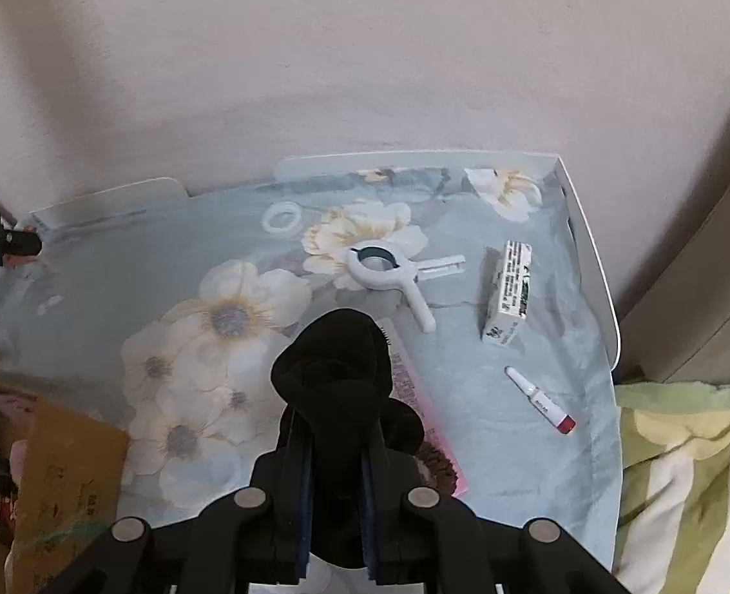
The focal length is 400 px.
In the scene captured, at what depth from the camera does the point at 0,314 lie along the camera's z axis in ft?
1.096

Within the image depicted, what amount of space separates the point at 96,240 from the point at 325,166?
0.278 m

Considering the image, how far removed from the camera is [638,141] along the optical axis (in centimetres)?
28.0

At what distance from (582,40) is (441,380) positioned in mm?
274

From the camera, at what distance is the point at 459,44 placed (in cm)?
23.6

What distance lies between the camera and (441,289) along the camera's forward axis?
0.296 meters

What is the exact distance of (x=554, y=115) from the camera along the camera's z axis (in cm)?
27.6

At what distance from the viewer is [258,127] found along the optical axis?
30.3 cm

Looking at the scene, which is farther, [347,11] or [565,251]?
[565,251]

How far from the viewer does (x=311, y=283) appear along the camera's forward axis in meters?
0.311

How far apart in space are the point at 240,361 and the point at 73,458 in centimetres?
14.5

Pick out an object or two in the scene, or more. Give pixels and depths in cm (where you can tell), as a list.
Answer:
- small red-capped tube (542, 400): 24.1 cm
- flowered blanket (719, 500)
- white ring (285, 218)
- large white clip (390, 275): 30.0 cm
- white carton (509, 291): 24.1 cm
- pink flat box (413, 397)

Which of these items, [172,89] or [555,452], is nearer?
[555,452]

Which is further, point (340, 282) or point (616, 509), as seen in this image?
point (340, 282)

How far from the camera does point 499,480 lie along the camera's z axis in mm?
223

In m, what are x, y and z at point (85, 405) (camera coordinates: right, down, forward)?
(-0.244, 0.095, 0.276)

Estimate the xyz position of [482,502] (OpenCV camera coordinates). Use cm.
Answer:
(7.6, 12.7, 21.7)

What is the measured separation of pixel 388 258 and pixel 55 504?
0.988 feet
